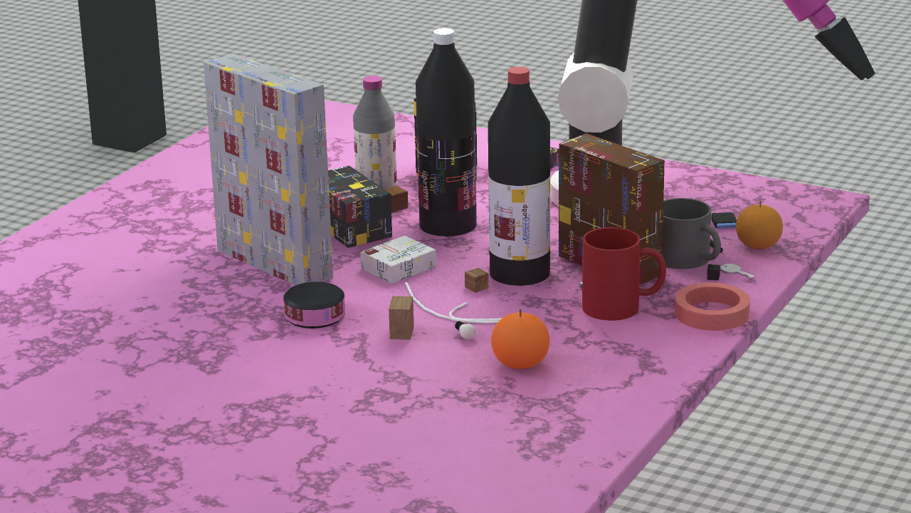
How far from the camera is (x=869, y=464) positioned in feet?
13.10

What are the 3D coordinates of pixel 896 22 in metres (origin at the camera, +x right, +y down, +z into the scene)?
(1.451, -0.769, 6.565)

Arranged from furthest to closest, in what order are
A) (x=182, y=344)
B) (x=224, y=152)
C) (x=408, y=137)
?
(x=408, y=137) > (x=224, y=152) > (x=182, y=344)

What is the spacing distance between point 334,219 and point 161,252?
264 millimetres

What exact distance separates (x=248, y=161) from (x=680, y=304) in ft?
2.14

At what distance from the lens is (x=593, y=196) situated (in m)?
2.86

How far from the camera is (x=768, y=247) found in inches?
116.36

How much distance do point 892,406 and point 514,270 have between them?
161.3cm

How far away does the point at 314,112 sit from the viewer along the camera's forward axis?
278.2 centimetres

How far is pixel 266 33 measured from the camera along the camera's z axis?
6580 millimetres

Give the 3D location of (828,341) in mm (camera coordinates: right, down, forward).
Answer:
(839, 191, 4485)

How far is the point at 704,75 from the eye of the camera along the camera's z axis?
6.13 meters

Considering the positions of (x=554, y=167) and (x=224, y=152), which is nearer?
(x=224, y=152)

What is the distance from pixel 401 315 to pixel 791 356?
190.6 cm

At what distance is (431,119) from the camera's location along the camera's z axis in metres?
2.96

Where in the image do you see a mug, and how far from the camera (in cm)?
(615, 273), 273.1 cm

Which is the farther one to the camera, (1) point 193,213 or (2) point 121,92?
(2) point 121,92

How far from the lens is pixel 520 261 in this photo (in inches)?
112.32
